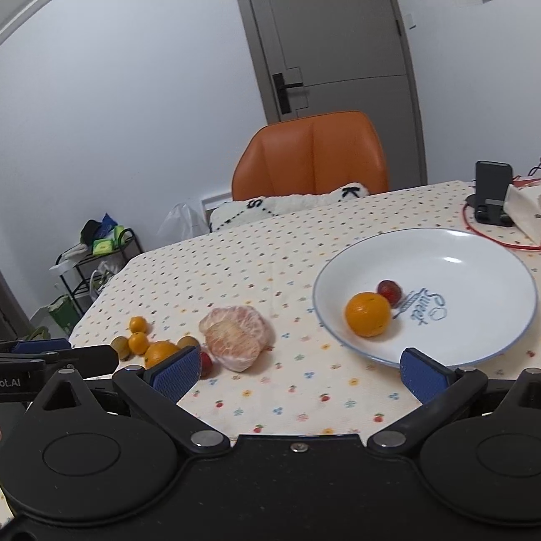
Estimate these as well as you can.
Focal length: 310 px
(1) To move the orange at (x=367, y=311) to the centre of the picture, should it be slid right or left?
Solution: Left
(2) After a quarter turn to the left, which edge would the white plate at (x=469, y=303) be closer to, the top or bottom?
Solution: Top
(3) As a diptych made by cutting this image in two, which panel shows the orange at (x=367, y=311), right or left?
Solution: Right
